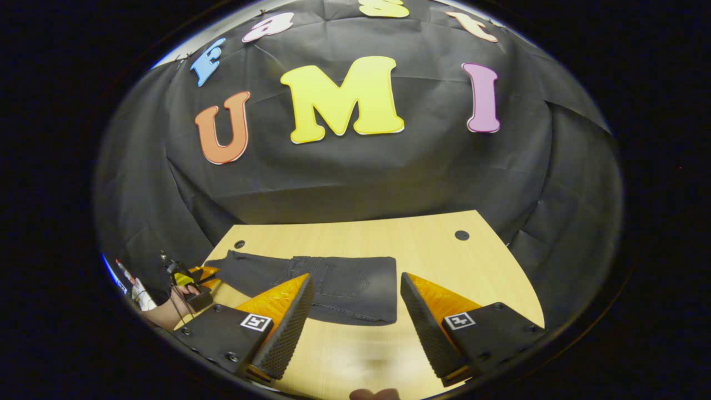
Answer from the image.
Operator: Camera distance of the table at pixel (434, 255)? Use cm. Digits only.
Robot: 48.6
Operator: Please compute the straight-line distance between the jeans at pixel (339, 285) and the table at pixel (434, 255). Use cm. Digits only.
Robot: 29.5
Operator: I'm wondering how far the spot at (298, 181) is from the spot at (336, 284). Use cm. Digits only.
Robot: 39.6
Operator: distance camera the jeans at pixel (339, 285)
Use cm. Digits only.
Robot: 41.5
